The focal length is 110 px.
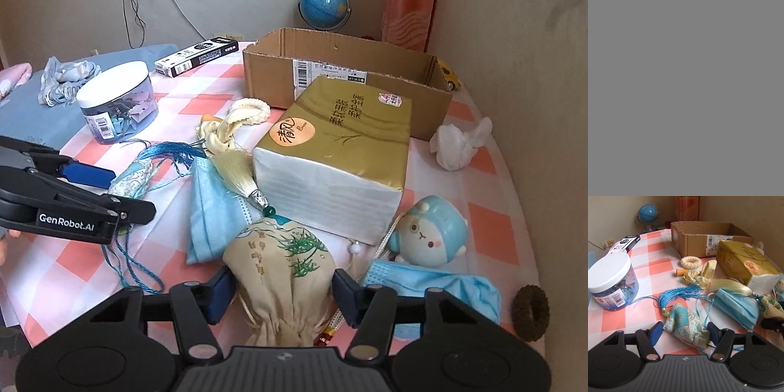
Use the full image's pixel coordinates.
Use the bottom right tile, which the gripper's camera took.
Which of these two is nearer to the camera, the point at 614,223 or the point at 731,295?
the point at 731,295

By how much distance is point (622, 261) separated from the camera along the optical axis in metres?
0.167

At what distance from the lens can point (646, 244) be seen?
1.142ft

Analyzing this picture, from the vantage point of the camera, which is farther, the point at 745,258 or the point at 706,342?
the point at 745,258

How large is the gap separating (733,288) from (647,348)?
6.17 inches

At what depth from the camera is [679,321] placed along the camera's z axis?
14.3 cm

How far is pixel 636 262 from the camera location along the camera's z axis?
0.282 metres

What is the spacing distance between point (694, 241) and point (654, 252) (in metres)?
0.133

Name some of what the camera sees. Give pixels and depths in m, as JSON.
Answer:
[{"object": "cream scrunchie", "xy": [691, 262], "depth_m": 0.267}, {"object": "globe", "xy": [648, 214], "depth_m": 0.787}, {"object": "black-white carton", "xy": [627, 244], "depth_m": 0.321}, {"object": "cream cloth", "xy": [699, 274], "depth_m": 0.210}, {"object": "blue brocade sachet", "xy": [686, 325], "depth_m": 0.136}, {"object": "open cardboard box", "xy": [709, 236], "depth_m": 0.237}]

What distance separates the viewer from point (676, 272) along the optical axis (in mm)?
232

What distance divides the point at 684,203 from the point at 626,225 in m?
0.684

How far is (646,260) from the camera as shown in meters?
0.284

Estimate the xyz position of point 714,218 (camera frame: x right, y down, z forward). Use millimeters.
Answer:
(184, -495, 596)

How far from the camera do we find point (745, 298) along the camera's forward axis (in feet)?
0.559

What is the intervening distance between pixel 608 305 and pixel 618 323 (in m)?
0.036

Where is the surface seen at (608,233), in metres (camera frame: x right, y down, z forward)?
(-0.861, -0.683, 0.893)

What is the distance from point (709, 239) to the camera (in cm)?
24.5
